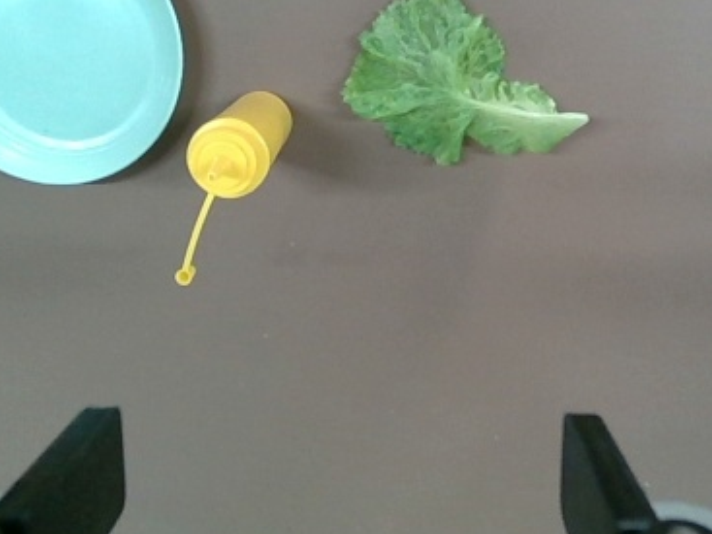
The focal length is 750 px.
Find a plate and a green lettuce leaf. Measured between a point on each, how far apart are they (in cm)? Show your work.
Plate: at (47, 37), depth ≈ 55.7 cm
Green lettuce leaf: at (425, 76), depth ≈ 54.6 cm
Gap across the image ≈ 28.3 cm
Depth gap = 55.7 - 54.6 = 1.1 cm
Total distance = √(gap across the image² + depth gap²) = √(28.3² + 1.1²) = 28.3 cm
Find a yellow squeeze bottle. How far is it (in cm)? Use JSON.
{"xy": [231, 152], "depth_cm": 42.5}
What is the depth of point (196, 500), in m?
0.649
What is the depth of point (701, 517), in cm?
64.5
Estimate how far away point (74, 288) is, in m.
0.608
